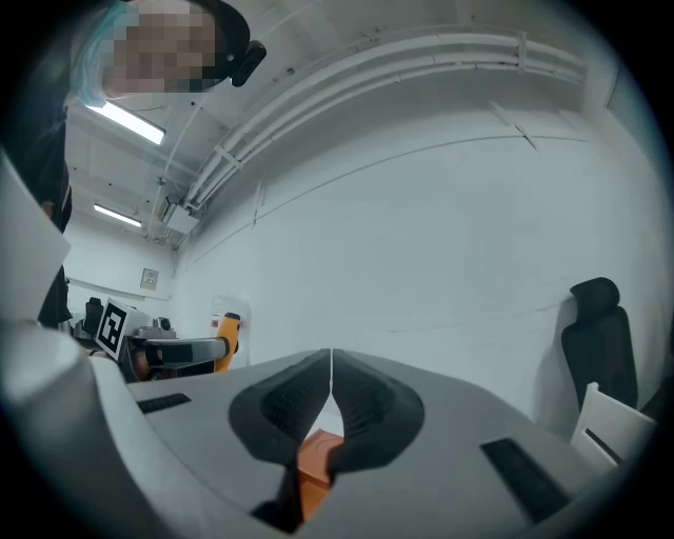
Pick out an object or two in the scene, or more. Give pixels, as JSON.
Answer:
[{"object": "container", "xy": [315, 460]}, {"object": "screwdriver", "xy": [229, 340]}]

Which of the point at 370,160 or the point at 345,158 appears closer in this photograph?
the point at 370,160

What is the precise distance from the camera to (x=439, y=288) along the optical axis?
0.648m

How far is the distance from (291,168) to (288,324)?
1.574m

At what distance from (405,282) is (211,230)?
3100 millimetres

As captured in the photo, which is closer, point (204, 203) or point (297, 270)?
point (297, 270)

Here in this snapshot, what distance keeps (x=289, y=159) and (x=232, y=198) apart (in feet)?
4.194

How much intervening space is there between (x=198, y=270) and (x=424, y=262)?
124.31 inches

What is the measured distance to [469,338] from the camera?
1.736ft

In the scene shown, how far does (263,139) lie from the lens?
48.99 inches

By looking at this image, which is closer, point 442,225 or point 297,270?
point 442,225

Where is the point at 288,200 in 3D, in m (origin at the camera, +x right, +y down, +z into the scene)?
(-0.438, -0.611, 1.359)

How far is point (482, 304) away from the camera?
53.6 centimetres

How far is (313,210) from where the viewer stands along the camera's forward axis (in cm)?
116.4

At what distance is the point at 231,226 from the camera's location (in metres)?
1.885

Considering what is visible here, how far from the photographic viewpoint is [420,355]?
1.993 ft

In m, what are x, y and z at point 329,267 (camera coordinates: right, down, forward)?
(-0.042, 0.003, 0.961)

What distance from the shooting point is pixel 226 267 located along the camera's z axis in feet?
5.388
